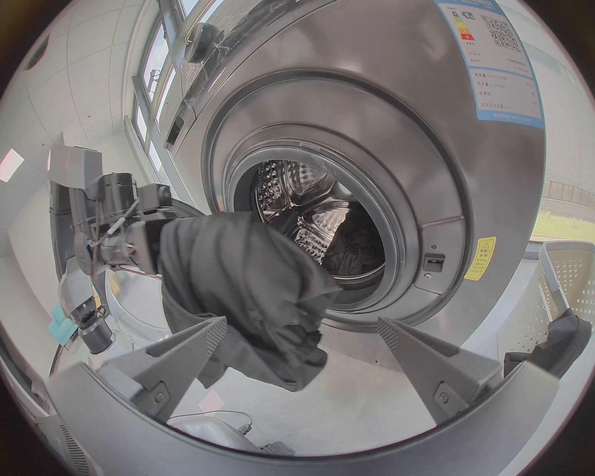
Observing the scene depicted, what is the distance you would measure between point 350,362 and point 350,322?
0.282 metres

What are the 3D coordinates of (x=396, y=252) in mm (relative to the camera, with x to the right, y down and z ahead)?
(110, 17, 162)

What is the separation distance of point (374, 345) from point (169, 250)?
42.2 centimetres

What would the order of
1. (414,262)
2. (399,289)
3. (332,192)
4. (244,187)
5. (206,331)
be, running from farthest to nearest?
1. (332,192)
2. (244,187)
3. (399,289)
4. (414,262)
5. (206,331)

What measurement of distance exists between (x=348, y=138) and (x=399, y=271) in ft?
0.520

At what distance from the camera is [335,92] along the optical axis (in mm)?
101

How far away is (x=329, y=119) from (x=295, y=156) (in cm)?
5.3

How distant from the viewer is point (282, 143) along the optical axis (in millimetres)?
160

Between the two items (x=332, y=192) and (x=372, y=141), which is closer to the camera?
(x=372, y=141)

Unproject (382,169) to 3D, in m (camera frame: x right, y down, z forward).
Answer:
(0.074, -0.060, 0.126)

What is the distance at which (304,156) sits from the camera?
6.09 inches

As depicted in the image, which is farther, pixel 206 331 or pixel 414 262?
pixel 414 262

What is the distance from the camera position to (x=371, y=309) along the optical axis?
24.5 cm

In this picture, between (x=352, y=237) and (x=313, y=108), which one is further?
(x=352, y=237)

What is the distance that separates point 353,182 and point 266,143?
10.9 cm

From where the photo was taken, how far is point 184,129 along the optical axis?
22.3 centimetres

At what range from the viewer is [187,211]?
0.994 ft

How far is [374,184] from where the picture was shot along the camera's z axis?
136mm

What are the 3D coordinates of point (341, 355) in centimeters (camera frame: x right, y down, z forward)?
(15.2, 40.8, 46.9)

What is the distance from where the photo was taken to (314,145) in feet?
0.470

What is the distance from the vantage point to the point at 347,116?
11.1cm

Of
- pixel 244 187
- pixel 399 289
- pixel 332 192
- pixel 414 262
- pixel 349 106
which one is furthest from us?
pixel 332 192

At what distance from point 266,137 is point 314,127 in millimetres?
63
